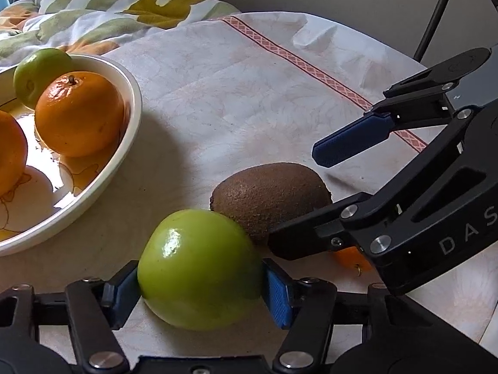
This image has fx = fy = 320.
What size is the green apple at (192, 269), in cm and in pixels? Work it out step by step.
Physical span ≈ 5.2 cm
Edges: (138, 269), (262, 269)
Span in pixels = 262 − 138 = 124 px
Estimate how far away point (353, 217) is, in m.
0.103
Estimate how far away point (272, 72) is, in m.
0.289
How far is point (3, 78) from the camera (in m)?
0.249
